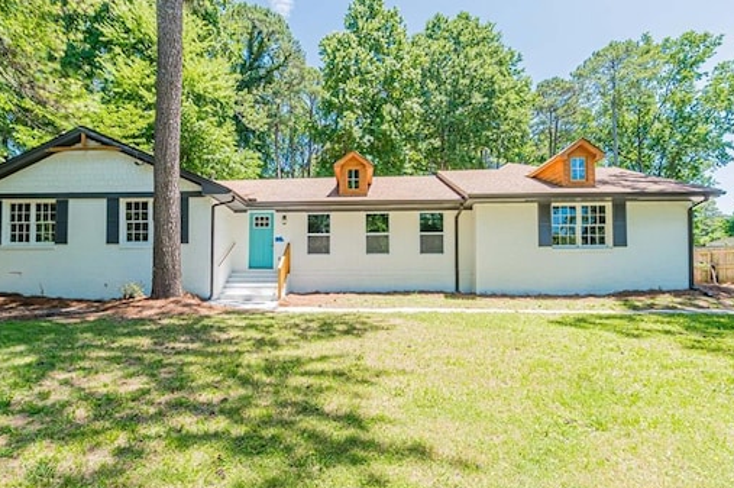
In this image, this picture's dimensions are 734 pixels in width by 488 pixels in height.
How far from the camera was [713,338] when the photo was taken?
7.41m

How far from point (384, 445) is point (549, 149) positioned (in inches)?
1410

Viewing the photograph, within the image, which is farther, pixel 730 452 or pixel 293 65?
pixel 293 65

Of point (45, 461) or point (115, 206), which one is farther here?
point (115, 206)

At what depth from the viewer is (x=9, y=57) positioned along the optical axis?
8.36 m

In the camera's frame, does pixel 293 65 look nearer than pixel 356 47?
No

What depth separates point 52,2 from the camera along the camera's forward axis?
915 cm

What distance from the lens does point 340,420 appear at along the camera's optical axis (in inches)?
148

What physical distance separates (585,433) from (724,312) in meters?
8.75

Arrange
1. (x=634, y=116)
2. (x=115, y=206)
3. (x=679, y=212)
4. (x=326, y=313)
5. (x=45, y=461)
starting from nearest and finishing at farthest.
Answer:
(x=45, y=461) < (x=326, y=313) < (x=115, y=206) < (x=679, y=212) < (x=634, y=116)

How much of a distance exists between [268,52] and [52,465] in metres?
30.5

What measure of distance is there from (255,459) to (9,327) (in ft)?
21.1

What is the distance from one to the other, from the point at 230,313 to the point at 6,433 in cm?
550

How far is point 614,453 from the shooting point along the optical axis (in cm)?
343

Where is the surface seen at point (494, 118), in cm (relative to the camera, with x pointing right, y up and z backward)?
(761, 767, -2476)

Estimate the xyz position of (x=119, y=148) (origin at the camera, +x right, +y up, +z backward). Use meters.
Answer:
(-6.88, 2.66, -10.56)

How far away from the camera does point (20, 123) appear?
42.5 ft

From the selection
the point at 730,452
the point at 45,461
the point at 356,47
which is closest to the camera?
the point at 45,461

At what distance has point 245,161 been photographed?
20613 millimetres

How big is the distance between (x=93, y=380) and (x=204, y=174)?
1467cm

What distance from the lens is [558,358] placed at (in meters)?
5.96

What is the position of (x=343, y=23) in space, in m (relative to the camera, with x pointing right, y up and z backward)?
(-1.43, 13.07, -23.31)

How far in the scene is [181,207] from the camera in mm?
10736
